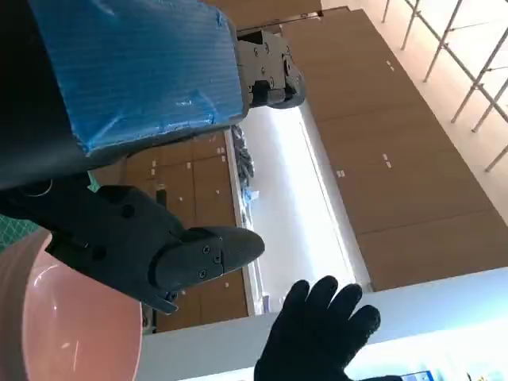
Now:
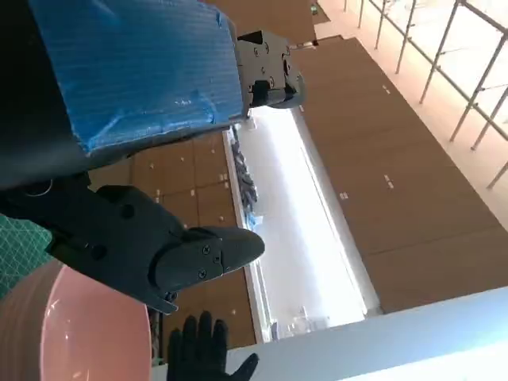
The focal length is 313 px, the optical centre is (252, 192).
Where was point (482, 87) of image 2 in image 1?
[489, 68]
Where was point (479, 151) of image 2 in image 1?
[480, 133]
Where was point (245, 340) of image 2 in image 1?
[237, 313]
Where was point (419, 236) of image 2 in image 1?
[413, 217]
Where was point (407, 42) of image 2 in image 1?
[416, 16]
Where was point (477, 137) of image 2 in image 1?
[479, 119]
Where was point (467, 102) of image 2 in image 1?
[472, 83]
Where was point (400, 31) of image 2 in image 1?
[409, 4]
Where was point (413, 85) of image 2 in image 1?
[418, 62]
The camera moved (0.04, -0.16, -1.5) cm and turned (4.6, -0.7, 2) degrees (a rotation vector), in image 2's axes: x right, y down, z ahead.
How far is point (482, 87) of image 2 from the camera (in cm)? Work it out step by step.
Match in image 1: (489, 68)
Lens distortion: small
Corrected for the turn = (489, 68) rotated by (-4.6, 0.7, -2) degrees = (484, 87)
Shift in x = 484 - 482 = 2 px, too small to triangulate
Depth ≈ 271.7 cm
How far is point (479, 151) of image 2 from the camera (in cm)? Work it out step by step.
Match in image 1: (480, 133)
Lens distortion: small
Corrected for the turn = (480, 133) rotated by (-4.6, 0.7, -2) degrees = (481, 150)
Shift in x = 481 - 479 = 2 px, too small to triangulate
Depth ≈ 263.6 cm
